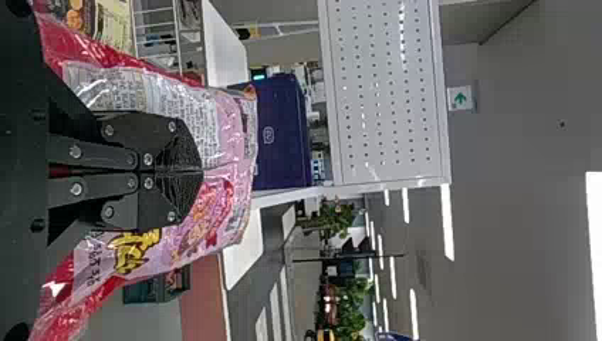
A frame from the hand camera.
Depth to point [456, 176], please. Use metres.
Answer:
~3.440 metres
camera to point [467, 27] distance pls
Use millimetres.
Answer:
~2386 millimetres
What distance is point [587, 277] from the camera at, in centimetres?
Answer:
~178.7 centimetres
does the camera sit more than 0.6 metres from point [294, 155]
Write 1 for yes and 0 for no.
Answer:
1
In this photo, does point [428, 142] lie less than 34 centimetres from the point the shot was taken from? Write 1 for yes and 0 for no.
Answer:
0
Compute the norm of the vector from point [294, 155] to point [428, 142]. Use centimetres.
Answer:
~88.4 centimetres
